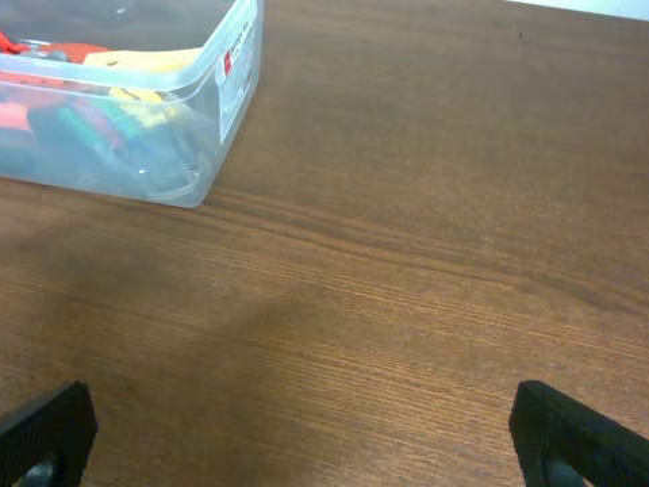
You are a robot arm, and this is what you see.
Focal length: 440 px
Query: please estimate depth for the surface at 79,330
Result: 0.219 m
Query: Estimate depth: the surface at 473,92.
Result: 0.393 m
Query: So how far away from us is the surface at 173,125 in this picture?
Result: 0.215 m
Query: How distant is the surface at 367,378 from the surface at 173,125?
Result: 0.159 m
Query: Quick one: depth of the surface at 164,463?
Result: 0.186 m
